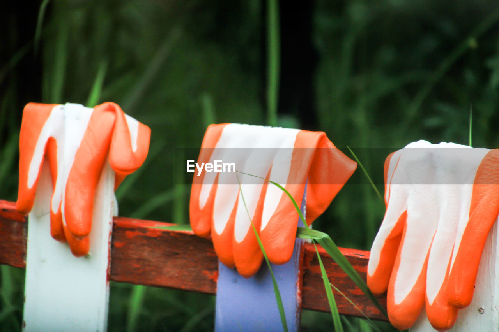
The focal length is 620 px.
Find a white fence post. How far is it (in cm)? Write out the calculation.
Pixel: (64, 271)
Opposite edges: (60, 330), (106, 162)
Span in the image = √((106 − 60)² + (330 − 162)²) = 174 px
Real span ≈ 14.3 cm
Distance from the camera = focal length × real span ÷ span in the image = 620 × 14.3 ÷ 174 = 51.0 cm
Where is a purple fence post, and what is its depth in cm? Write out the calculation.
Pixel: (261, 294)
Opposite edges: (216, 331), (303, 250)
Span in the image = √((303 − 216)² + (331 − 250)²) = 119 px
Real span ≈ 8.9 cm
Distance from the camera = focal length × real span ÷ span in the image = 620 × 8.9 ÷ 119 = 46.4 cm
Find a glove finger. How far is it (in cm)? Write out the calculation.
Pixel: (413, 257)
Opposite edges: (399, 328), (427, 185)
Span in the image = √((427 − 399)² + (328 − 185)²) = 146 px
Real span ≈ 9.9 cm
Distance from the camera = focal length × real span ÷ span in the image = 620 × 9.9 ÷ 146 = 42.0 cm
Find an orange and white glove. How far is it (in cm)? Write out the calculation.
Pixel: (257, 192)
Opposite edges: (200, 236), (326, 138)
Span in the image = √((326 − 200)² + (236 − 138)²) = 160 px
Real span ≈ 11.6 cm
Distance from the camera = focal length × real span ÷ span in the image = 620 × 11.6 ÷ 160 = 45.0 cm
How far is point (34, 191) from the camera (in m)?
0.492
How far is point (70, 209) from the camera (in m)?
0.470
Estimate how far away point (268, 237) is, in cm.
43.1
